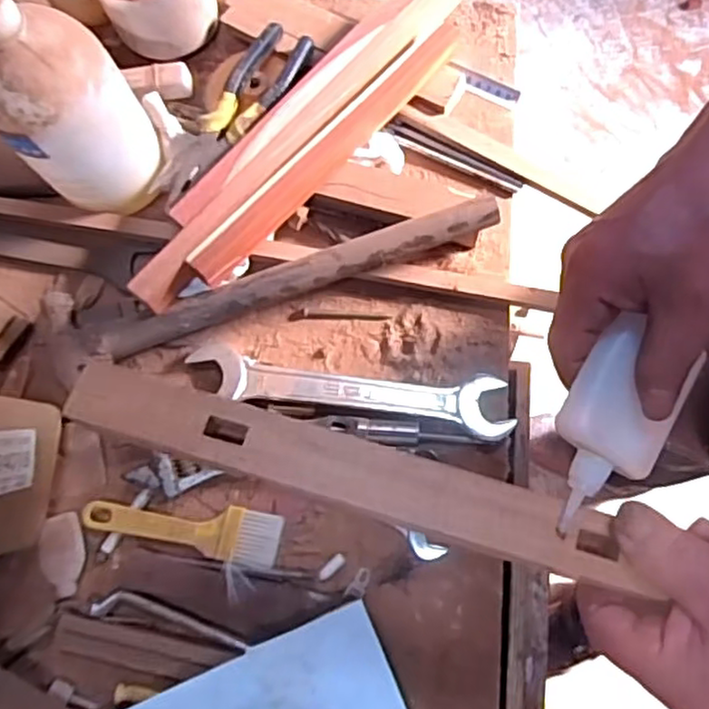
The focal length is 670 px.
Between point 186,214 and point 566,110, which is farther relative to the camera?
point 566,110

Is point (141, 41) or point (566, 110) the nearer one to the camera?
point (141, 41)

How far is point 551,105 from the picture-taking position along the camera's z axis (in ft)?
4.368

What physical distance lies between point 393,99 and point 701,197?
0.348 metres

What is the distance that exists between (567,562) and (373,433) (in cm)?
23.6

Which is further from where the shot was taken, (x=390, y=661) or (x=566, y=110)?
(x=566, y=110)

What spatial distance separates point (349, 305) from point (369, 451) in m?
0.254

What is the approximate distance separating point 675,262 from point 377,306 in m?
0.305

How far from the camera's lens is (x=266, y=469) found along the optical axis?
0.315m

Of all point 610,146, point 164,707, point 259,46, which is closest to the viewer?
point 164,707

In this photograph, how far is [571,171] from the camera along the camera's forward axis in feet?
4.167

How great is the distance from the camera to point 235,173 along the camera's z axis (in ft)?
1.720

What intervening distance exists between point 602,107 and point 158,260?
3.740ft

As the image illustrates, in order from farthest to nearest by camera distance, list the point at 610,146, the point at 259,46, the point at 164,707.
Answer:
the point at 610,146, the point at 259,46, the point at 164,707

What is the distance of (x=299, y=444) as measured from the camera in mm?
317

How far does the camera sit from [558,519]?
0.306m

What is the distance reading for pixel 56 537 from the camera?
524 millimetres

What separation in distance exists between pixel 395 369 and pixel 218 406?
236mm

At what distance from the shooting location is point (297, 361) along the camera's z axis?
0.549m

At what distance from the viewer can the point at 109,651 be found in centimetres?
50.3

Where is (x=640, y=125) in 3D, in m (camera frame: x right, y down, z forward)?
(0.587, -0.470, 1.312)

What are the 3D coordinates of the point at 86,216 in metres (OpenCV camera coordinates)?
(-0.223, -0.117, 0.570)

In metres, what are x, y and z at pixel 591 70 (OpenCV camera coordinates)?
(0.502, -0.602, 1.351)
